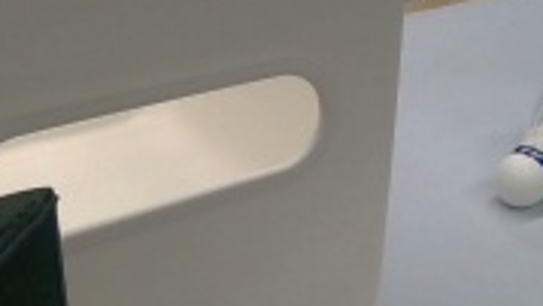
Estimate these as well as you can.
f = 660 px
the camera and point (x=329, y=49) more than 300mm apart?
a: No b: Yes
=> a
From this vantage point, how far off is point (x=1, y=25)?
a: 241mm b: 65mm c: 33mm d: 125mm
=> d
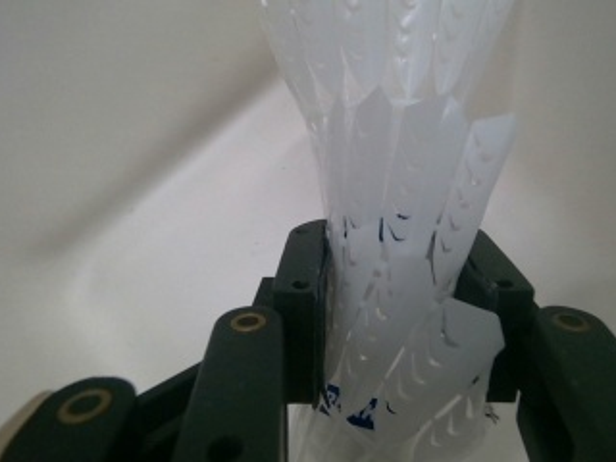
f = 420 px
the camera and the translucent plastic sleeve @ (x=403, y=193) more than 50mm apart?
a: Yes b: No
=> a
From this vantage point, how far off is point (x=615, y=283)?
a: 71mm b: 145mm
=> b
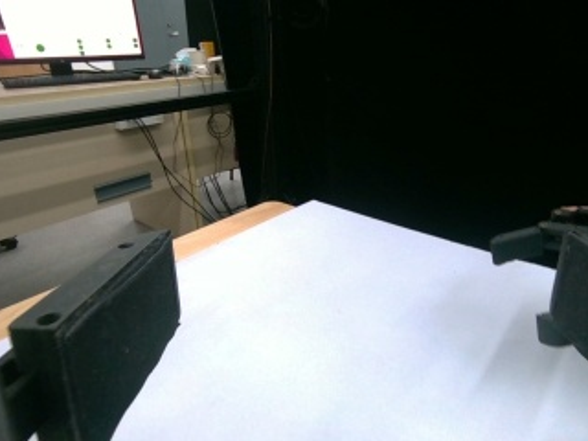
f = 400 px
the camera and point (x=425, y=383) more than 500mm apart?
a: Yes b: No
=> b
From this vantage point, how far off is the monitor @ (x=50, y=28)?
a: 1030mm b: 1487mm
=> b
